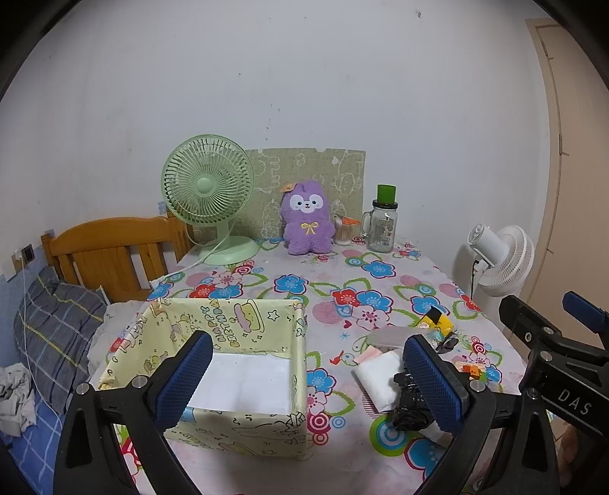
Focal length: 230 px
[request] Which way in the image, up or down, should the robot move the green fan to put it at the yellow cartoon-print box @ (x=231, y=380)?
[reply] down
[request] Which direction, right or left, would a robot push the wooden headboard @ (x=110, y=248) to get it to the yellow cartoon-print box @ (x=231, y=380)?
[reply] right
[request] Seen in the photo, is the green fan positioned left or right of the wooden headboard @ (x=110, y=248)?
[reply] right
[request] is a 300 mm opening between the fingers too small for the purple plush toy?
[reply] no
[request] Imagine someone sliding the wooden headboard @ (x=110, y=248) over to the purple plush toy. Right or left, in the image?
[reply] right
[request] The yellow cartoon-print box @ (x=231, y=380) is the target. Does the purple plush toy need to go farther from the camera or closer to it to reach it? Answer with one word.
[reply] closer
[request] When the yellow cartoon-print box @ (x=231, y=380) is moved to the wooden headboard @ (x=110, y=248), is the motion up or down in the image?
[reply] up
